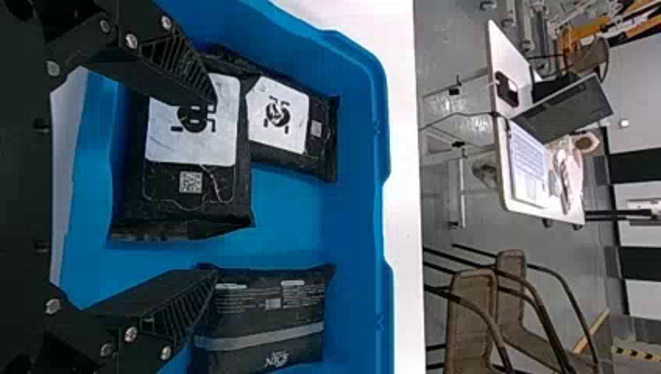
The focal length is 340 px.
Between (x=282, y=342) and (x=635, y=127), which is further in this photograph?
(x=635, y=127)

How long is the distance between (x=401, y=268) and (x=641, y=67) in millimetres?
8421

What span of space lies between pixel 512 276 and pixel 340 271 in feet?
4.529

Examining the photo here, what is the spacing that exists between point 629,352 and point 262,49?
7.418 metres

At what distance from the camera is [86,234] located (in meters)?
0.161

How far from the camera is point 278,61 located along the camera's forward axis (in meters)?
0.302

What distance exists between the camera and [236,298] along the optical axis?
0.244m

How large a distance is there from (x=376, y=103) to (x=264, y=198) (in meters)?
0.143

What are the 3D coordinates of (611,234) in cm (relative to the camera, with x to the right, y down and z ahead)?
(574.4, 101.7, 695.6)

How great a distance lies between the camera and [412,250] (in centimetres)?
48.0

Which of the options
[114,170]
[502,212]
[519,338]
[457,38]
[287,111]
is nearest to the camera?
[114,170]

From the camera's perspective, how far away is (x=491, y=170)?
137.5 cm

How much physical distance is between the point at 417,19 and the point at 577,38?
14.521ft

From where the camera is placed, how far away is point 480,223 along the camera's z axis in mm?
2509

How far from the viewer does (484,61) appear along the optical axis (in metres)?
2.930

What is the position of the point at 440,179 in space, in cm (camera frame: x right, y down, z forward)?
(66.3, -3.6, 213.3)

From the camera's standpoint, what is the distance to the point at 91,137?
16.5 centimetres

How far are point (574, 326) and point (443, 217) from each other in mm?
3641

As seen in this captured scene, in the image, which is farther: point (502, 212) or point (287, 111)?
point (502, 212)

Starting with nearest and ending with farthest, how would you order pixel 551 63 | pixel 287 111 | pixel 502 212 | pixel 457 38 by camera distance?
pixel 287 111 < pixel 457 38 < pixel 502 212 < pixel 551 63

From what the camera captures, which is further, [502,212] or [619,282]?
[619,282]

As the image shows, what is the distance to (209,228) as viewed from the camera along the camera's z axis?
23.5 centimetres

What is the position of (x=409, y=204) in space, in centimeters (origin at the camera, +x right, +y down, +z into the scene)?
(10.6, 2.8, 48.5)
